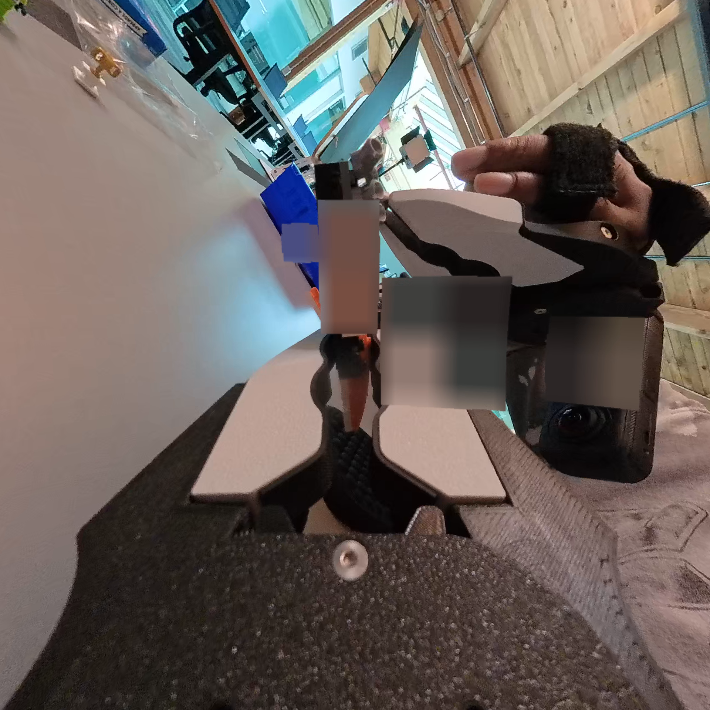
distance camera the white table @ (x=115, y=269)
about 18.2 centimeters
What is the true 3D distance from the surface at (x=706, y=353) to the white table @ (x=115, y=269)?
about 493.2 centimeters
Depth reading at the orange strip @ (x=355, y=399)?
about 12.6 centimeters
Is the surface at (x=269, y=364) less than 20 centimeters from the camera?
yep
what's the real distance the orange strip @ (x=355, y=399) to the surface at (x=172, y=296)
about 17.2 centimeters
